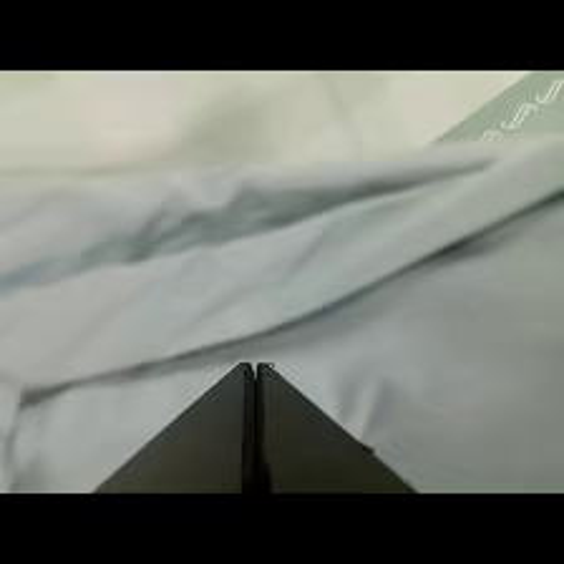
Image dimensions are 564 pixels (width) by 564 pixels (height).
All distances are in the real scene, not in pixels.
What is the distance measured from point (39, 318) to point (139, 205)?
66mm

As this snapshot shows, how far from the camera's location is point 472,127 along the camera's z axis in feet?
1.190

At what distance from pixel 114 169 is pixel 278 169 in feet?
0.260

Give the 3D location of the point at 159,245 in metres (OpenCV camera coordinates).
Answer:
(-0.048, -0.022, 0.282)

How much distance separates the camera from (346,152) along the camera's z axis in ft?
1.062

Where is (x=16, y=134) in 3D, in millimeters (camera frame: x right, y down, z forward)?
(-103, -66, 253)

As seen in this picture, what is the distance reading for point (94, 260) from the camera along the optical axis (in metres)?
0.269

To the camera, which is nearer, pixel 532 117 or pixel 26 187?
pixel 26 187

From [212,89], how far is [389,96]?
0.105 metres

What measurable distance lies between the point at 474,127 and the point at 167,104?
191 mm

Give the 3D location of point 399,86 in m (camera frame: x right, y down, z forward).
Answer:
(0.076, -0.115, 0.339)

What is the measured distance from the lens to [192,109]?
0.940 feet

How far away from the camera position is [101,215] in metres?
0.267

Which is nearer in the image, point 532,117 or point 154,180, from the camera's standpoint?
point 154,180

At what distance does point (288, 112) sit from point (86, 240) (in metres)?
0.122

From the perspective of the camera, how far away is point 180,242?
0.936 feet

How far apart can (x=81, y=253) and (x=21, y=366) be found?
0.054 m

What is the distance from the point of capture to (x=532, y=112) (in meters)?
0.385

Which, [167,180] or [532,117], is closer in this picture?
[167,180]

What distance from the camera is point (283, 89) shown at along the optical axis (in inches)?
12.09

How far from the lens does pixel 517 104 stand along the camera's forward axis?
379 mm
